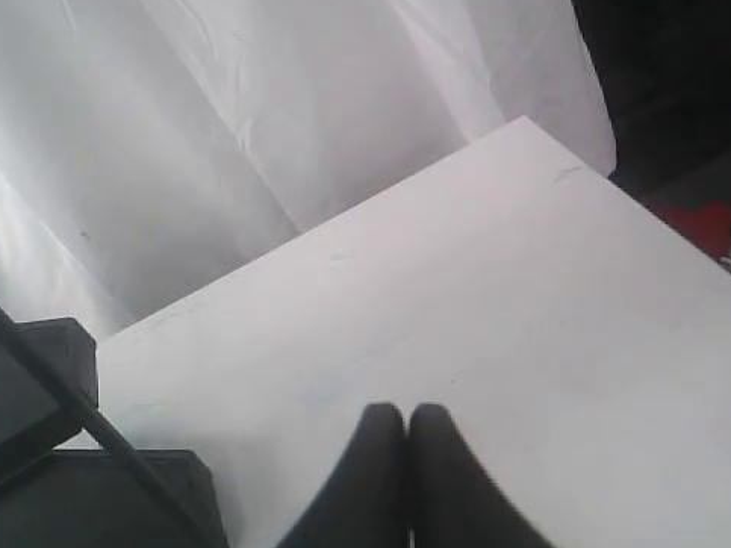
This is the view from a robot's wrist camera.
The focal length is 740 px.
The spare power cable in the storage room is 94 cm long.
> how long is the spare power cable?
94 cm
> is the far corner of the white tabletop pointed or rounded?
It's a pointed corner.
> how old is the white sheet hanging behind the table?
Can't tell from the photo.
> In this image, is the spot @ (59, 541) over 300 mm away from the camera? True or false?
True.
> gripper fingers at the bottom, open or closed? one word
Closed
